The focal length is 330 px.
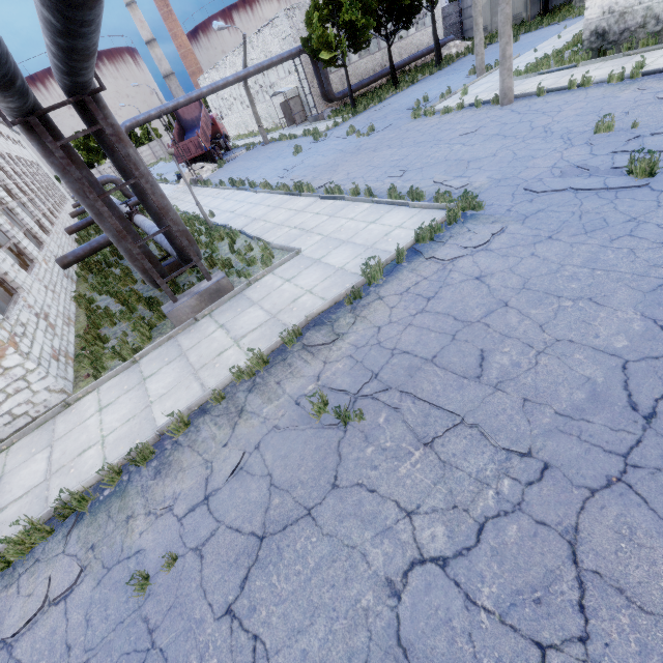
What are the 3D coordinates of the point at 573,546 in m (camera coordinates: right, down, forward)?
(2.08, 1.85, 2.85)

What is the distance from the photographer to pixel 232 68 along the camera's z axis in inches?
1484

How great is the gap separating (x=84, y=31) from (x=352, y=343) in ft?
16.5

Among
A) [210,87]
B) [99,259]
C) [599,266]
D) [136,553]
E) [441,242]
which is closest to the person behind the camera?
[136,553]

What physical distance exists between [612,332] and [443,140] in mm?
11290

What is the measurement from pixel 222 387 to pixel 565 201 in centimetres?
777

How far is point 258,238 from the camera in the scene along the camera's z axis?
11414 mm

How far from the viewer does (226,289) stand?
8703mm

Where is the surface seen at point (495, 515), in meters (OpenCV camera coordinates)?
(1.59, 1.78, 3.21)

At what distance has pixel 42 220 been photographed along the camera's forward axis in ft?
64.6

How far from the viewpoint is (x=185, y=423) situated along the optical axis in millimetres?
5586

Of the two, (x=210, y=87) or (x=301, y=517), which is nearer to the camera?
(x=301, y=517)

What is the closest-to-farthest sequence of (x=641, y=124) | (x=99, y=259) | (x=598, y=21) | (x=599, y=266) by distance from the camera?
(x=599, y=266) → (x=641, y=124) → (x=598, y=21) → (x=99, y=259)

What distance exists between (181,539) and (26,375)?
5.97 metres

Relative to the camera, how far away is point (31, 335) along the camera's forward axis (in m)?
8.14

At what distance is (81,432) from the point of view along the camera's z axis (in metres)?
6.62

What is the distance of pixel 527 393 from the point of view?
4.02m

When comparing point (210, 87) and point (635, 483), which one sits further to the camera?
point (210, 87)

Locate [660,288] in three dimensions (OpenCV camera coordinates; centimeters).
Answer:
(443, -58, 447)

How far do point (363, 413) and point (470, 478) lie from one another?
1537 mm

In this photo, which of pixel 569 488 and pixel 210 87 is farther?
pixel 210 87

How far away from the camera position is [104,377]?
7715 mm

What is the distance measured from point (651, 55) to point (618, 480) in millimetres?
16639
